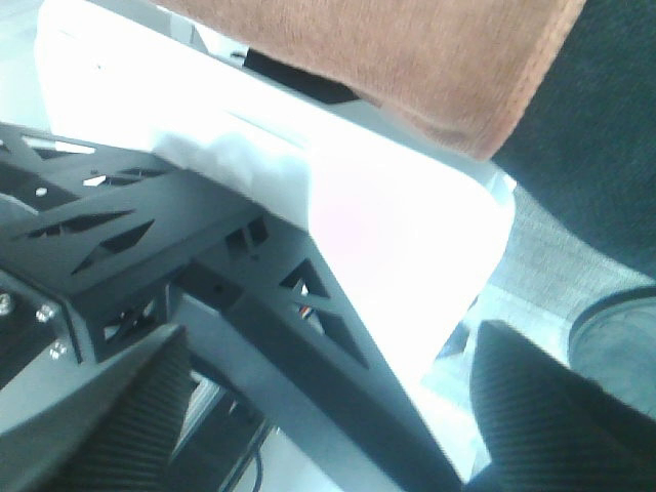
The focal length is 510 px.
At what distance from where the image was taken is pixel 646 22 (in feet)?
0.371

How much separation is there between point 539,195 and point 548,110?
0.088 ft

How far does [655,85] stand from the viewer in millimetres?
120

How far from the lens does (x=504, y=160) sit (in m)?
0.147

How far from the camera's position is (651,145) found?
12.8 centimetres

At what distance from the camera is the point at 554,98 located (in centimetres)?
13.1

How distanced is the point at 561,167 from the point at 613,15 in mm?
41

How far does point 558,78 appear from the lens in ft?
0.416

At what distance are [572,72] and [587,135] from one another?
0.059 ft

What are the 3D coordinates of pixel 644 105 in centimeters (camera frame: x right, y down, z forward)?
(7.5, -2.9, 12.3)

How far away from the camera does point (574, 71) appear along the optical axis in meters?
0.124

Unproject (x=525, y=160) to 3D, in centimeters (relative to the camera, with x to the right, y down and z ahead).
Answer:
(5.5, -1.9, 14.4)

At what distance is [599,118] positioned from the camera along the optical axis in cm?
12.9

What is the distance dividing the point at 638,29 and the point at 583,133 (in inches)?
1.08

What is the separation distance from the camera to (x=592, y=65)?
122 mm

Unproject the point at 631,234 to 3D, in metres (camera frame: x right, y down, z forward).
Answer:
(0.084, 0.002, 0.144)

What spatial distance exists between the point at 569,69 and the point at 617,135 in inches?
0.86
